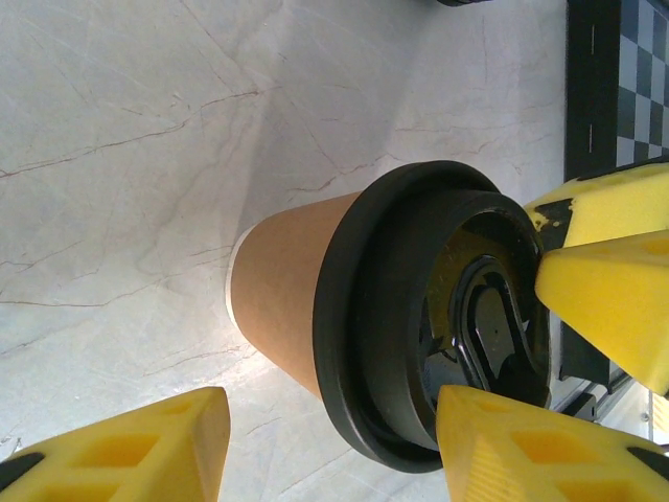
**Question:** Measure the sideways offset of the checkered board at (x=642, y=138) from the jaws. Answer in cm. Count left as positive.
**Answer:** -28.5

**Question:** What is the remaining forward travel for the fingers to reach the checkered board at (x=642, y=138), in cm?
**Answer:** 30.8

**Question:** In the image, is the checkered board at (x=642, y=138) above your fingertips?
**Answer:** yes

